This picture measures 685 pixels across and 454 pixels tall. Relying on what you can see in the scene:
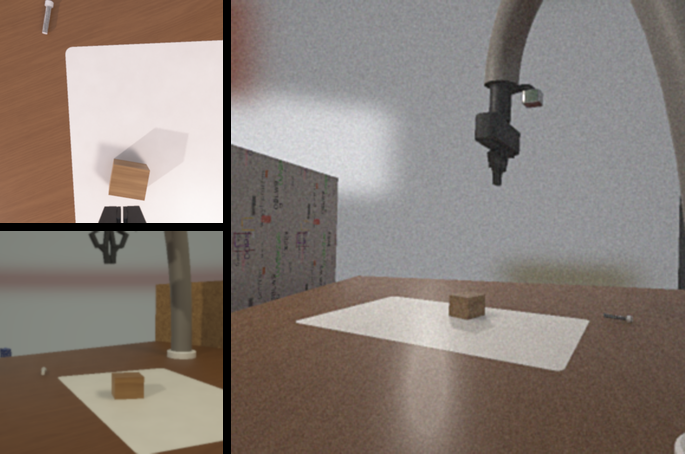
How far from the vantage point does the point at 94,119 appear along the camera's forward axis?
38.6cm

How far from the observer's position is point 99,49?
38.4 centimetres

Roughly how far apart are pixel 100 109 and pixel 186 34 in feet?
0.606

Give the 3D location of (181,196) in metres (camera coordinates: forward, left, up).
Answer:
(0.387, -0.115, -0.140)

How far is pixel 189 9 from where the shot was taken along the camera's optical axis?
38.1cm

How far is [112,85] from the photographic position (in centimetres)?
38.5

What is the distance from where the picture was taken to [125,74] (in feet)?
1.260

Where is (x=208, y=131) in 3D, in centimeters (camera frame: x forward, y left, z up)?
(38.5, -15.8, -3.2)

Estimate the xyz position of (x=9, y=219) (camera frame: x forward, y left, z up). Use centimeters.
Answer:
(39.1, 16.2, -17.2)

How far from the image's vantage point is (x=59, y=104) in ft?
1.268

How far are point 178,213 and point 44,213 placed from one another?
217mm

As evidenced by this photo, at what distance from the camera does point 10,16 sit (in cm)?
38.4

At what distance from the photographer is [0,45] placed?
38.5cm

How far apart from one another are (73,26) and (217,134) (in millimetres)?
292

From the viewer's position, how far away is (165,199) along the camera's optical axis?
1.271 feet

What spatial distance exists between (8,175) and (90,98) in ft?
0.585
